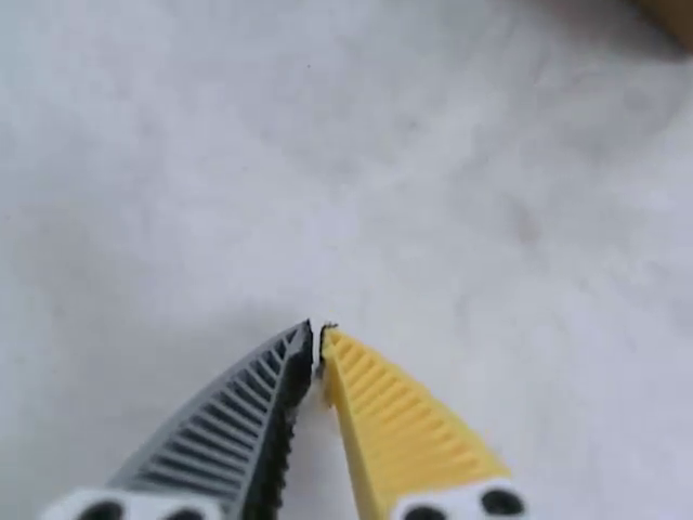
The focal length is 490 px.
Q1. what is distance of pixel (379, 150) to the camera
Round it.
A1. 15 cm

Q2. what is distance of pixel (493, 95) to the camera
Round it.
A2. 14 cm

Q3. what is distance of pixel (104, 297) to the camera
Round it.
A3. 15 cm

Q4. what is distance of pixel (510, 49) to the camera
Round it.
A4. 15 cm

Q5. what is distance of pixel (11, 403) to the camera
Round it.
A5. 15 cm

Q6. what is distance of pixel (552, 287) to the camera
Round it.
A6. 13 cm

